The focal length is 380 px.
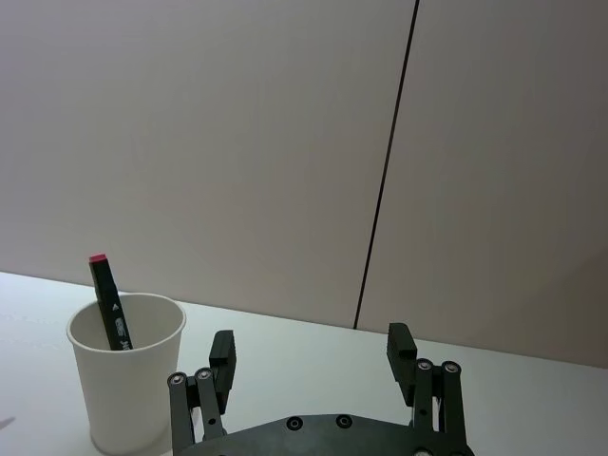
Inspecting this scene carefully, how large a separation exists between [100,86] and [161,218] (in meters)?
0.181

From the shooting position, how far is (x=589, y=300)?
0.484 meters

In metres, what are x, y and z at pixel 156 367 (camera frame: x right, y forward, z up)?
(-0.112, 0.286, -0.107)

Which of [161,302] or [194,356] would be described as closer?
[161,302]

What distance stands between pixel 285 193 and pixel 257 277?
5.08 inches

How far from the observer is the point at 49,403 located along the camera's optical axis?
1.162ft

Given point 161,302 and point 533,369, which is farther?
point 533,369

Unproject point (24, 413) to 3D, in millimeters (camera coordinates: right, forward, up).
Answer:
(-254, 341, -170)

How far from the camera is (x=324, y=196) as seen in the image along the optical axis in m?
0.484

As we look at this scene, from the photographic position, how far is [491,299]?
0.500m

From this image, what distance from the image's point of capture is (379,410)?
398 millimetres

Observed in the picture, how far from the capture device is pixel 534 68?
0.412m

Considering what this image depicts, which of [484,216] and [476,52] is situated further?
[484,216]

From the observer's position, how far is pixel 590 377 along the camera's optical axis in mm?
490

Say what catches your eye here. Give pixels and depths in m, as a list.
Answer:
- red cap (98,257): 0.318 m

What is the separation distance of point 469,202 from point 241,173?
29.1cm

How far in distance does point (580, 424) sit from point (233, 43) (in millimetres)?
588

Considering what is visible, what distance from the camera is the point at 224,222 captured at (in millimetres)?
509
